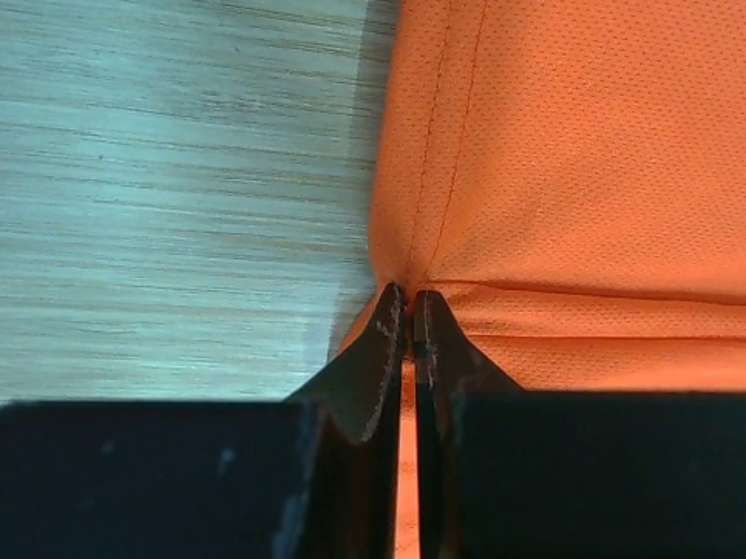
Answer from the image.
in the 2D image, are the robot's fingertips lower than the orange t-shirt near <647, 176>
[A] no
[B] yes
B
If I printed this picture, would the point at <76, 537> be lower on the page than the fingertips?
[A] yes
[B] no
A
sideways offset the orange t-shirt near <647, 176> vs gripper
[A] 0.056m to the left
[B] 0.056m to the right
B
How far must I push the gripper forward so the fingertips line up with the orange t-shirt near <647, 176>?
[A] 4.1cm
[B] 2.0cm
B
